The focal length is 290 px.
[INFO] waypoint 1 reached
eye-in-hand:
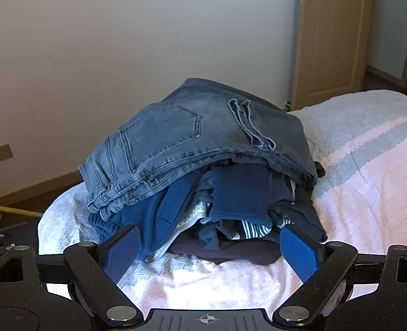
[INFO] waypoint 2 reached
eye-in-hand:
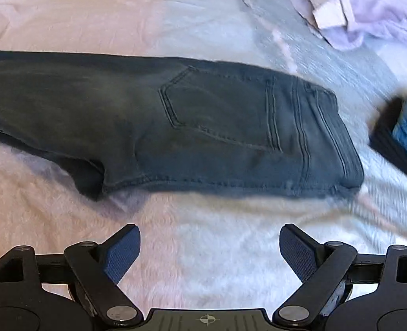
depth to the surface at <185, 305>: 24 centimetres.
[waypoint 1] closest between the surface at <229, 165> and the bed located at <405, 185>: The surface at <229, 165>.
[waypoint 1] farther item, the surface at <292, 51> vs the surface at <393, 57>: The surface at <393, 57>.
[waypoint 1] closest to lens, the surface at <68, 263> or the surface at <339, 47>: The surface at <68, 263>.
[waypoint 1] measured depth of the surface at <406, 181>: 69 centimetres.
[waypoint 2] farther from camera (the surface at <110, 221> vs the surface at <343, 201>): The surface at <343, 201>.
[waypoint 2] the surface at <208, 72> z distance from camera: 43 centimetres.
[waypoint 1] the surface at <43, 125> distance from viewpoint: 141 centimetres.
